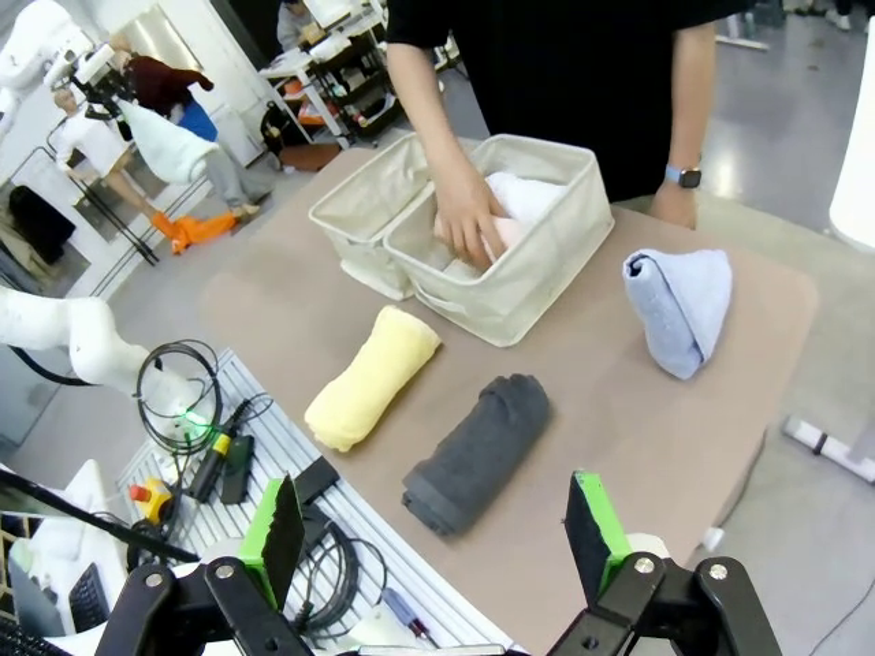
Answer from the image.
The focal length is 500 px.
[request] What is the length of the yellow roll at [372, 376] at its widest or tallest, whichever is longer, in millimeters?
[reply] 216 millimeters
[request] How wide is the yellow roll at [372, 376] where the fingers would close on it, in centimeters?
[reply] 7.8 centimeters
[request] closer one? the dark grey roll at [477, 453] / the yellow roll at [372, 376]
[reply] the dark grey roll
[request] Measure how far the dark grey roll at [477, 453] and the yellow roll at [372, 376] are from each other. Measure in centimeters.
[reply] 20.2 centimeters
